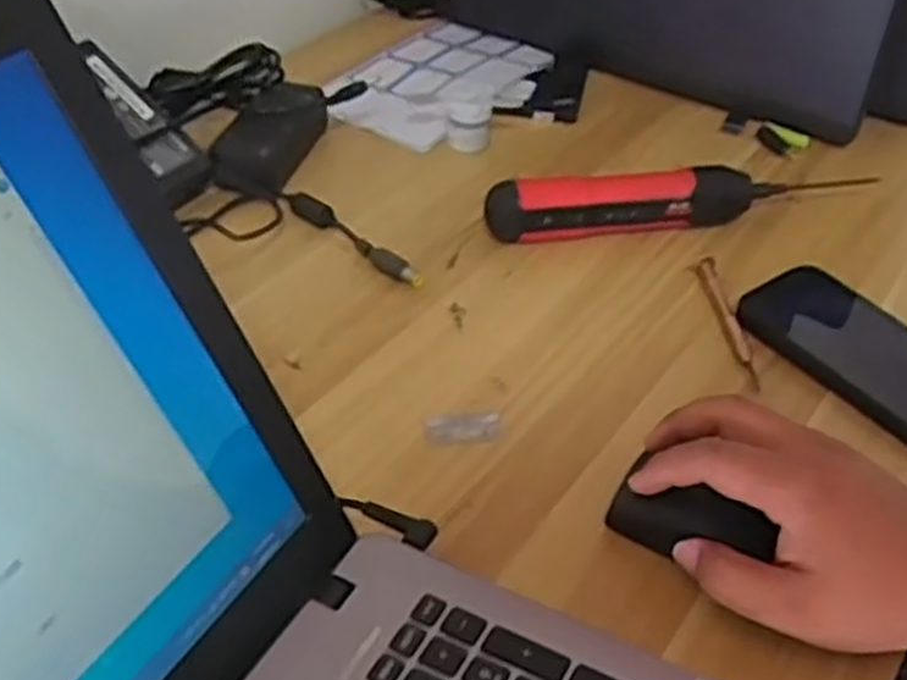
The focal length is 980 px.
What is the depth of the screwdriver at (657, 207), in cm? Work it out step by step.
Edges: (483, 210), (876, 182)
Real size across the view ≈ 25.9 cm
Size in pixels = √((876 − 483)² + (210 − 182)²) = 394 px
Distance = focal length × real size ÷ size in pixels = 980 × 25.9 ÷ 394 = 64.4 cm
